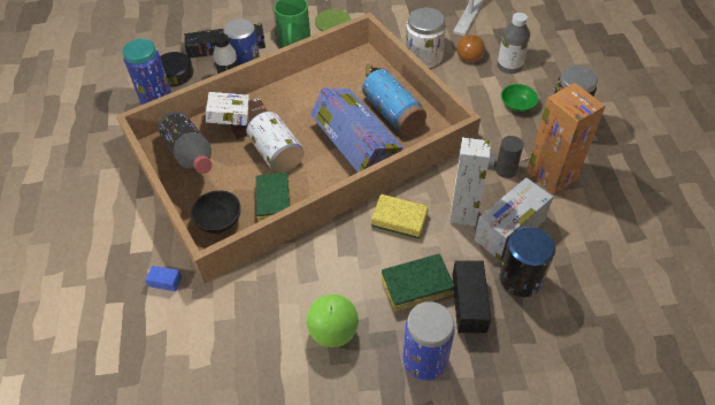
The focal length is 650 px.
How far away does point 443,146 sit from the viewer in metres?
1.25

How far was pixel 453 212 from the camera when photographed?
45.97 inches

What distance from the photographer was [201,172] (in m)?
1.15

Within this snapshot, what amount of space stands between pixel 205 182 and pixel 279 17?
1.367 feet

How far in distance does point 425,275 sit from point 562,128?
0.35m

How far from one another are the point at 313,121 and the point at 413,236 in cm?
35.3

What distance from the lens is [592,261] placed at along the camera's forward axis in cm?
114.0

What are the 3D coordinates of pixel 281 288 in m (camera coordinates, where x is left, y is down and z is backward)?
(0.132, 0.148, -1.122)

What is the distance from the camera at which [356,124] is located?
1221 millimetres

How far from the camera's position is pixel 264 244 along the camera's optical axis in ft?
3.77

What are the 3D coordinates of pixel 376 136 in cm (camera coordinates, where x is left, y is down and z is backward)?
(-3.6, -12.5, -121.8)

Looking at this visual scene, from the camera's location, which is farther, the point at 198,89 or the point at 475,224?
the point at 198,89

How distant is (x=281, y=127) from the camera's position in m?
1.25

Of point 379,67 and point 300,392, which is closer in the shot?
point 300,392

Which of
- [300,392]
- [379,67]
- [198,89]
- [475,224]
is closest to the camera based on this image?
[300,392]

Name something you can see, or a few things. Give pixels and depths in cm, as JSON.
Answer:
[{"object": "jar", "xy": [146, 70], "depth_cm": 128.5}, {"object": "sponge", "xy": [417, 282], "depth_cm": 109.0}, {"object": "block", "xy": [163, 279], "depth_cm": 110.9}, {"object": "bowl", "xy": [519, 97], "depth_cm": 138.5}]

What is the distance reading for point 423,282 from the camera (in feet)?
3.57

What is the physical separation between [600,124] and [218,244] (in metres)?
0.81
